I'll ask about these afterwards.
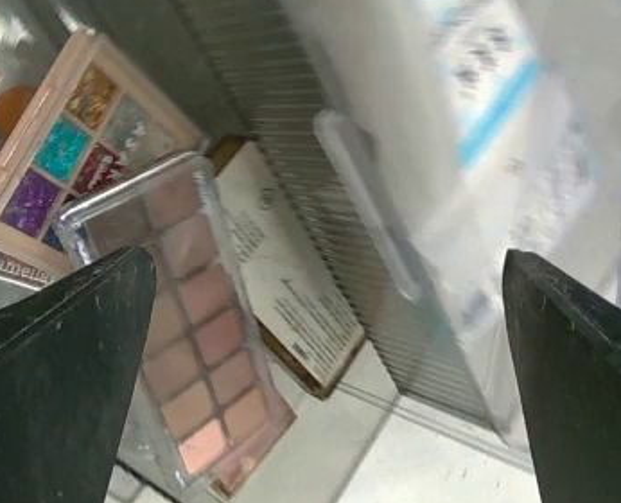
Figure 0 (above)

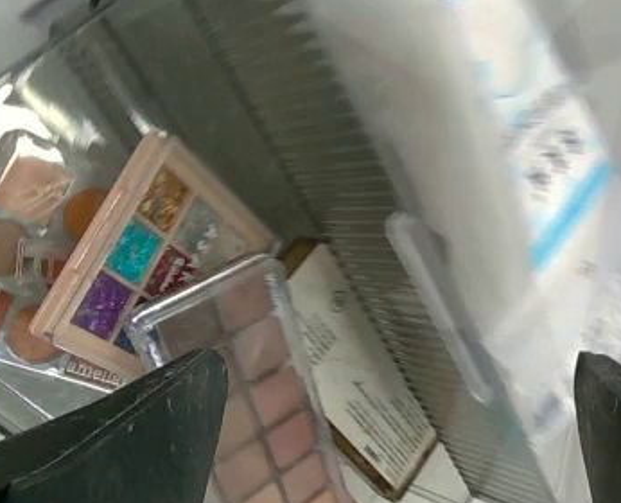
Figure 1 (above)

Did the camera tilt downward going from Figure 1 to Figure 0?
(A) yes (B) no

(A) yes

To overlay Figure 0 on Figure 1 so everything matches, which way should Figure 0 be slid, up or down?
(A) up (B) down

(B) down

